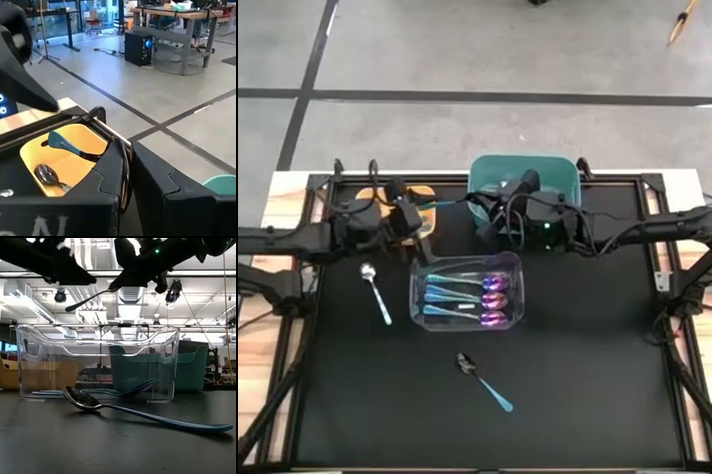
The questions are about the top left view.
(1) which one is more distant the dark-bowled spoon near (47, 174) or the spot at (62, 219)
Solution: dark-bowled spoon near (47, 174)
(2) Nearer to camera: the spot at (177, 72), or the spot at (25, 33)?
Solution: spot at (25, 33)
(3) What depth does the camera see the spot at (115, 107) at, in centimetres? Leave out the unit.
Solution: 239.0
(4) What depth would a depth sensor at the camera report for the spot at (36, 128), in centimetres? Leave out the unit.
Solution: 58.4
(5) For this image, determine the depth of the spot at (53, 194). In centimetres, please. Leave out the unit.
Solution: 40.3
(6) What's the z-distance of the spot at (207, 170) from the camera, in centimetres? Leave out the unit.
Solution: 158.7
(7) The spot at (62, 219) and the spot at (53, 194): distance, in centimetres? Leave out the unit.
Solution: 40.6
